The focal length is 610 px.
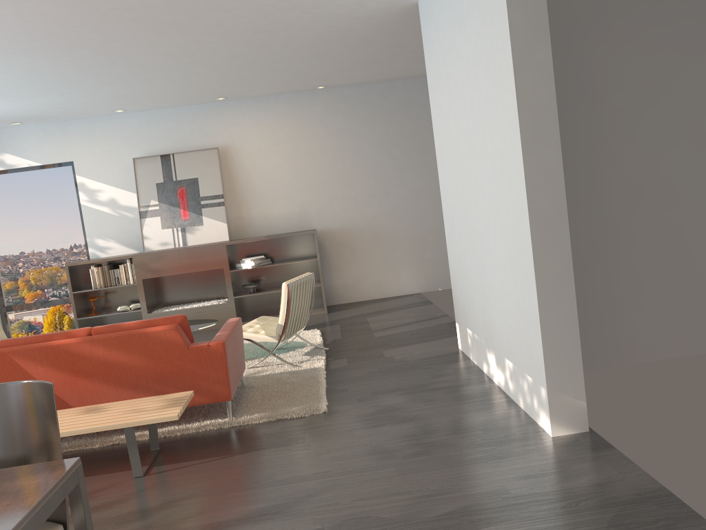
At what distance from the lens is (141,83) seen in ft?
23.1

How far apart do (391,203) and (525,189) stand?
5726mm

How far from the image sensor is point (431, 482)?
3127mm

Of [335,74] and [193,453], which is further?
[335,74]

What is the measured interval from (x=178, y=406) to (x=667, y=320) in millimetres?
3538

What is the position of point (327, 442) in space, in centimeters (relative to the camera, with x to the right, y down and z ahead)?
(-16, 115, 385)

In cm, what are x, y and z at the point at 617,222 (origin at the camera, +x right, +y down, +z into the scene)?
(194, -27, 447)

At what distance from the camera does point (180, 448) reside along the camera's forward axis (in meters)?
4.08

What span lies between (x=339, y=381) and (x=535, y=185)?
8.34ft

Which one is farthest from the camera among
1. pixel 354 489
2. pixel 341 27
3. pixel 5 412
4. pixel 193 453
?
pixel 341 27

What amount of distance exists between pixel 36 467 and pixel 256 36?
467cm

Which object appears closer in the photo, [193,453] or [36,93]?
[193,453]

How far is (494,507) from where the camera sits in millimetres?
2806

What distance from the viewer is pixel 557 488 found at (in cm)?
290

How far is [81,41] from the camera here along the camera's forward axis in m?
5.27

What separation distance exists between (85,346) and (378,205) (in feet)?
18.2

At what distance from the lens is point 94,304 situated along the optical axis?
8.75m

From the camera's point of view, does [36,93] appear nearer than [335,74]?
Yes

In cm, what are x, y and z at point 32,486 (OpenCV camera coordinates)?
(-101, 72, 193)

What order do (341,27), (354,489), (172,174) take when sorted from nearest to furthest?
1. (354,489)
2. (341,27)
3. (172,174)

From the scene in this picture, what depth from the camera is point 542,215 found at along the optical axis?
3373 mm

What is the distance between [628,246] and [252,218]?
5680 mm

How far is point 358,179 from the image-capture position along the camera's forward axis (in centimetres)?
899
